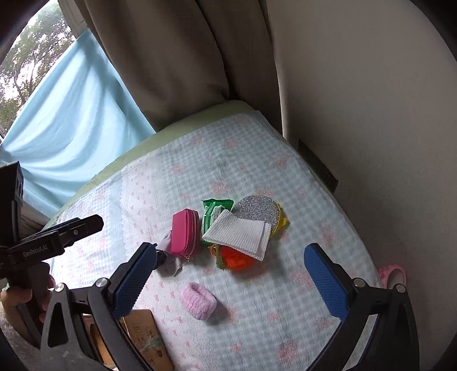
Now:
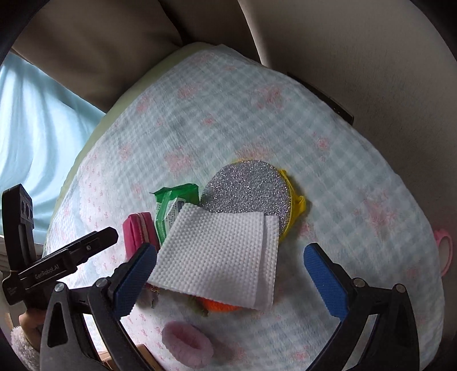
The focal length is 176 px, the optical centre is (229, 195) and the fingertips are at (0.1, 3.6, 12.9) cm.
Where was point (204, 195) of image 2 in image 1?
[234, 208]
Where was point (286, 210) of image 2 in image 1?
[275, 222]
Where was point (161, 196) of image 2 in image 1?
[209, 203]
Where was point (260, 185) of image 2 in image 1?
[265, 208]
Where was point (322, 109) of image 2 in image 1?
[306, 175]
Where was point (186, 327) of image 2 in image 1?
[201, 287]
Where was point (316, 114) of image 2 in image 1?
[302, 177]
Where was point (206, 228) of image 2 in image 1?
[234, 223]
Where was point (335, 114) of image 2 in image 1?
[314, 178]
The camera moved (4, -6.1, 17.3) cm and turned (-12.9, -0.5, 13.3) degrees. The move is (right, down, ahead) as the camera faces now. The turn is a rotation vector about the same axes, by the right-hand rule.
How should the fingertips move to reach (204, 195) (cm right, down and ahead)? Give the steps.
Same point in image 1: (234, 208)
Lens distortion: small
With the camera's turn undone = (234, 208) rotated by (12.9, 0.5, -13.3) degrees = (234, 167)
Shift in x = 234 - 204 = 30 px
Pixels from centre = 234 - 229 = 5 px
Depth = (focal length * move right - pixels from centre * move ahead) / shift = (176 * 4 - 5 * 17.3) / 30 = (704 - 86.5) / 30 = 617.5 / 30 = 20.6 cm
Right of the camera = (x - centre x) * depth / focal length = (204 - 229) * 20.6 / 176 = -2.9 cm
Down from the camera = (y - centre y) * depth / focal length = (195 - 195) * 20.6 / 176 = 0.0 cm
Offset = (right, down, depth) - fingertips = (-2.9, 0.0, 20.6) - (0.1, 3.6, 12.9) = (-3.0, -3.6, 7.7) cm
Between the fingers? no
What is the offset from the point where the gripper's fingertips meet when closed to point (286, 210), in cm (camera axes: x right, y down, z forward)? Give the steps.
Same point in image 1: (275, 222)
Lens distortion: small
With the camera's turn undone = (275, 222) rotated by (12.9, 0.5, -13.3) degrees = (277, 171)
Shift in y = 171 - 210 = -39 px
Pixels from centre = 171 - 195 = -24 px
Depth = (focal length * move down - pixels from centre * move ahead) / shift = (176 * (-6.1) - (-24) * 17.3) / (-39) = (-1073.6 - (-415.2)) / (-39) = -658.4 / (-39) = 16.9 cm
Right of the camera: about 5.6 cm
Down from the camera: about 1.5 cm
Offset = (right, down, depth) - fingertips = (5.6, 1.5, 16.9) - (0.1, 3.6, 12.9) = (5.5, -2.1, 4.0) cm
Between the fingers? no
